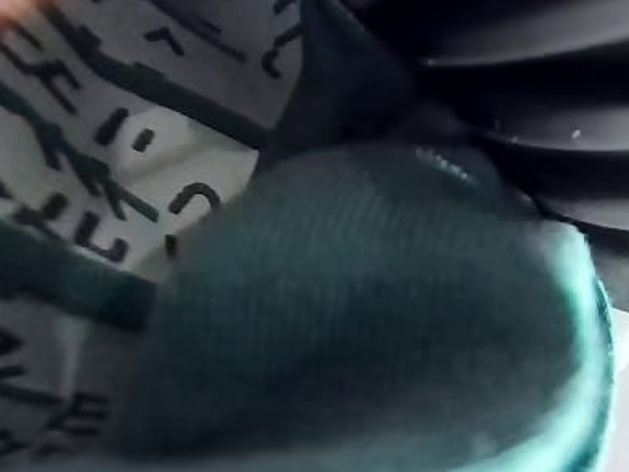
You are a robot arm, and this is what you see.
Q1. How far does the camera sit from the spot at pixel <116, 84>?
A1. 7.4 cm.

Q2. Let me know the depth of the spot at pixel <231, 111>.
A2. 7.7 cm.

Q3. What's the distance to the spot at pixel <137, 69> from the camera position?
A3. 7.5 cm.

